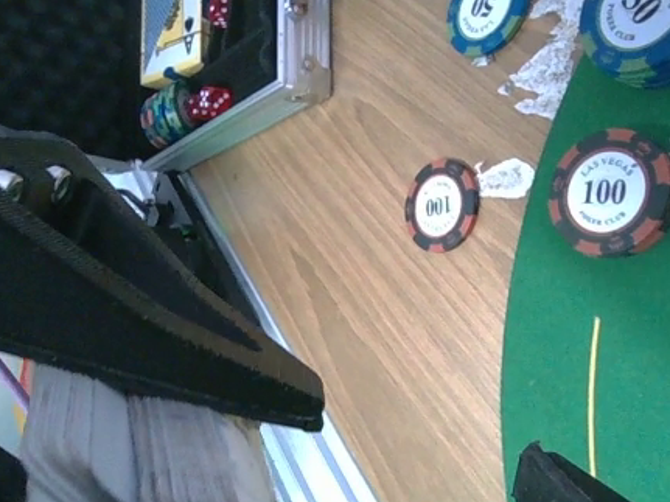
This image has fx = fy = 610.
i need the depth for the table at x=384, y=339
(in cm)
28.7 centimeters
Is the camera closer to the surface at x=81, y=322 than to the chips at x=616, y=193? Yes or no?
yes
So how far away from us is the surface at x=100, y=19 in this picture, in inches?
18.7 inches
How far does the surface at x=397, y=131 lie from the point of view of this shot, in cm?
29.1 centimeters
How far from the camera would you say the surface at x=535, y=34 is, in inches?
9.2 inches
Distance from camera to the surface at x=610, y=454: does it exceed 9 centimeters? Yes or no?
yes
